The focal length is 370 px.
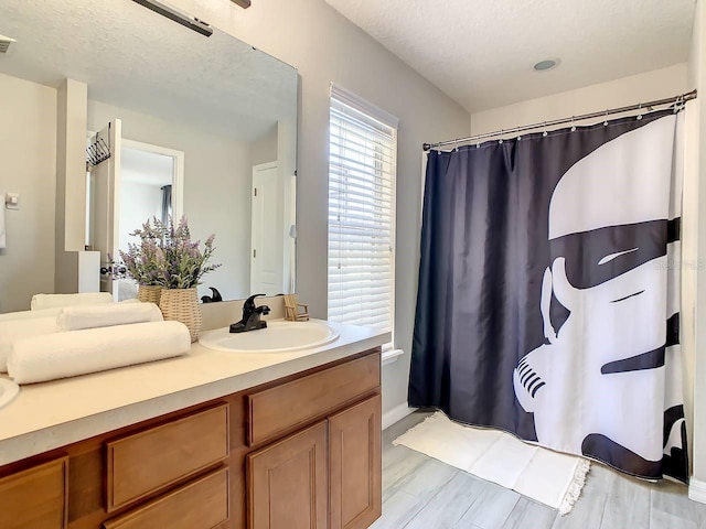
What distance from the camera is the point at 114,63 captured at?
123cm

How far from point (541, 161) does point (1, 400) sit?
2527mm

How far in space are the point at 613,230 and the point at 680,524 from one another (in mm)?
1368

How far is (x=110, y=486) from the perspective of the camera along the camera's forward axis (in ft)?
2.35

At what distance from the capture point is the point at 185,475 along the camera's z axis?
0.83 m

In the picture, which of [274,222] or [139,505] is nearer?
[139,505]

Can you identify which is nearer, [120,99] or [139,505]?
[139,505]

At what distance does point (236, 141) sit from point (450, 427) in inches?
85.1

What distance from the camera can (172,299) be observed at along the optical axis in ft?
4.00

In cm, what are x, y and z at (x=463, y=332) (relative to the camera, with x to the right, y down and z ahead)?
(74, 45, 247)

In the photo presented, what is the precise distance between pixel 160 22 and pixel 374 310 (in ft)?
5.85

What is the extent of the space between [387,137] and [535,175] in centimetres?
94

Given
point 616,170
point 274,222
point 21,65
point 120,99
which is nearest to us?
point 21,65

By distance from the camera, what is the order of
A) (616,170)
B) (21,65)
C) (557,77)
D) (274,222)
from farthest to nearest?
(557,77) > (616,170) > (274,222) > (21,65)

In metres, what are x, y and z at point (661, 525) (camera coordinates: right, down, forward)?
(1.33, 1.12, 1.59)

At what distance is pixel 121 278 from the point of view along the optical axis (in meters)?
1.25

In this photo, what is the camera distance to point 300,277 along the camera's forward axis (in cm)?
185

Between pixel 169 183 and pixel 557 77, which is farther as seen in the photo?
pixel 557 77

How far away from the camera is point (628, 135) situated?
1970 mm

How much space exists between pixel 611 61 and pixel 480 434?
2561mm

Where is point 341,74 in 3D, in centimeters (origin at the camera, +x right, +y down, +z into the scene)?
(-6, -104, 202)

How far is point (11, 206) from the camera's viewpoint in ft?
3.43

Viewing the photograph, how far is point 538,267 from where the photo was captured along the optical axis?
2.24m
